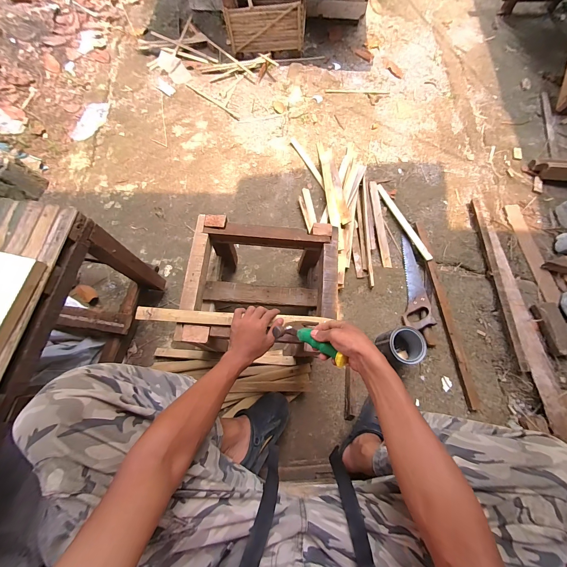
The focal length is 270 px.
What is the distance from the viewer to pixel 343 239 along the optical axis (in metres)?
0.99

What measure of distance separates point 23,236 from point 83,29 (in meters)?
1.69

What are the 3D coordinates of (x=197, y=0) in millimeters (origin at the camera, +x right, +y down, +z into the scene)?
(-463, -1521, 1441)

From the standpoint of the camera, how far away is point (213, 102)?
1296 mm

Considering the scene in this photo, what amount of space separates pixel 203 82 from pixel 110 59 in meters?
0.50

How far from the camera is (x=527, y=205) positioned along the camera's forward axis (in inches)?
43.68

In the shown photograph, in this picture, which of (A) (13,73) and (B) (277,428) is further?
(A) (13,73)

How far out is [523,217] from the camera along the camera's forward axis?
1.09 metres

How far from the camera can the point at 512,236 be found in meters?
1.06

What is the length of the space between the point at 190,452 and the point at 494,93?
189.4 centimetres

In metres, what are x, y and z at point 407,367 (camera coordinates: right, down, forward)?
(0.410, 0.280, 0.889)

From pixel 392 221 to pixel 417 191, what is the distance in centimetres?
18.9

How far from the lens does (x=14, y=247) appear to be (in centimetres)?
48.3

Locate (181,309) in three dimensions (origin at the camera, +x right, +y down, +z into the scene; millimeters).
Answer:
(-242, 61, 634)

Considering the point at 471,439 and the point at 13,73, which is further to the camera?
the point at 13,73

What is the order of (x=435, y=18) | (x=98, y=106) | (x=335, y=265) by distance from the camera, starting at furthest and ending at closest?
(x=435, y=18) > (x=98, y=106) > (x=335, y=265)

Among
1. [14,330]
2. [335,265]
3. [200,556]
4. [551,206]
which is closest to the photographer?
[200,556]

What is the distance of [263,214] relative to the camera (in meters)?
1.08

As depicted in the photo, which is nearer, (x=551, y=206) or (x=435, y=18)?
(x=551, y=206)

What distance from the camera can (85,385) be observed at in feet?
1.15

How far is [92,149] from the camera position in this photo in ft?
3.88

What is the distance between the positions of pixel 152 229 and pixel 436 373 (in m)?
1.16

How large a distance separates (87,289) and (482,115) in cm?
187.3
